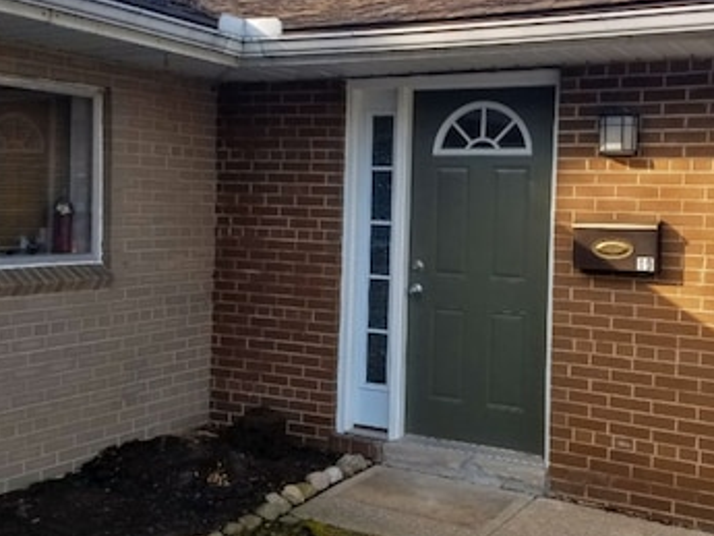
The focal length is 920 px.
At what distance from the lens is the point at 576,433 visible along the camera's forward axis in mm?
5198

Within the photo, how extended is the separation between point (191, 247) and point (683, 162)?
3168mm

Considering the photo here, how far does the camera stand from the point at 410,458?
18.8ft

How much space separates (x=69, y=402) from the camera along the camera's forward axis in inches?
211

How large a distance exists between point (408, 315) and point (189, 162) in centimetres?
176

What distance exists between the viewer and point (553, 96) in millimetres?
5274

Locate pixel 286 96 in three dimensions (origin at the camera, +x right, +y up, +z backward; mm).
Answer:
(-462, 1130, -5969)

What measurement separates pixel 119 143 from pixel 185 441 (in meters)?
1.90

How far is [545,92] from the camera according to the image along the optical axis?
208 inches

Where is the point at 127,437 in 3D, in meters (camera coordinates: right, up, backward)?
(-1.41, -1.04, -5.77)

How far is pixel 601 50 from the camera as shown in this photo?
4665mm

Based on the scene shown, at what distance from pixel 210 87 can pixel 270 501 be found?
2.74 meters

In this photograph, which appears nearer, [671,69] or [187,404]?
[671,69]

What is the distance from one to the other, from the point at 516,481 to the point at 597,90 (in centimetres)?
229

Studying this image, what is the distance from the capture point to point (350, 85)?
5730 mm

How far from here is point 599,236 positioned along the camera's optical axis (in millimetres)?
4983

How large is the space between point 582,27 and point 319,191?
6.95ft

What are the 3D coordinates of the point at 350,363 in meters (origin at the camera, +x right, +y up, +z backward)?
(-0.04, -0.61, -5.97)

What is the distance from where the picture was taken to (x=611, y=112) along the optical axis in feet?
16.2

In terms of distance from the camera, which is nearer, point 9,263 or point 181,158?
point 9,263
